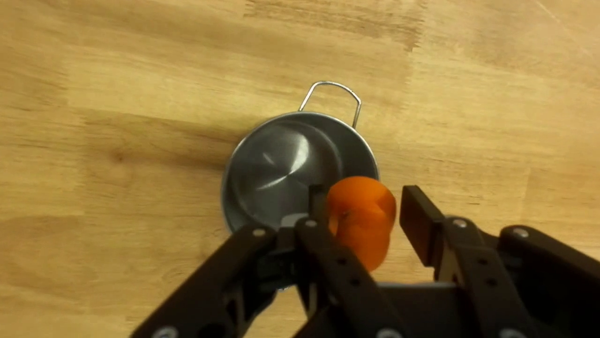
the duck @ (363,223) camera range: 0.154 m
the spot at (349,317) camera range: 0.074 m
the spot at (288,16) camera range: 0.250 m
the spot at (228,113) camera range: 0.253 m
